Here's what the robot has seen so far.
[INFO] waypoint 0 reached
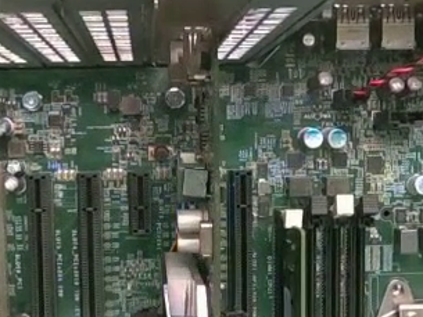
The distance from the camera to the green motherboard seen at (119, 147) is 224 mm.
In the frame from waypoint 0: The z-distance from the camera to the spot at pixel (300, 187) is 229 mm.
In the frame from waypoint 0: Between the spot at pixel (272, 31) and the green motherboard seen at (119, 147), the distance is 88 mm.
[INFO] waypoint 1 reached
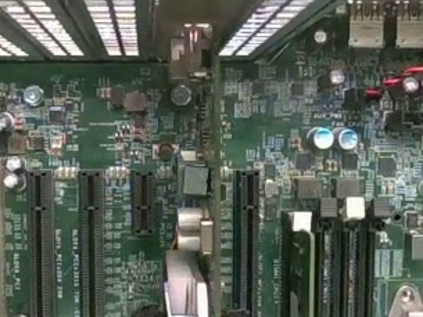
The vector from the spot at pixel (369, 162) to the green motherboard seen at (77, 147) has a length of 119 mm.
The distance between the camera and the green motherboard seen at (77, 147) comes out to 215 mm.
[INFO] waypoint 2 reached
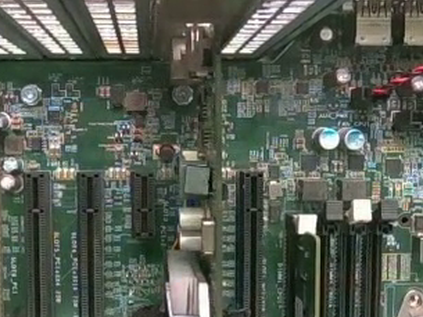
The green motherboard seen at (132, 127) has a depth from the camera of 212 mm.
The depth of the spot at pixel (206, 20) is 142 mm.
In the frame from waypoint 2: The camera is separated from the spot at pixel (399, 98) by 222 mm.
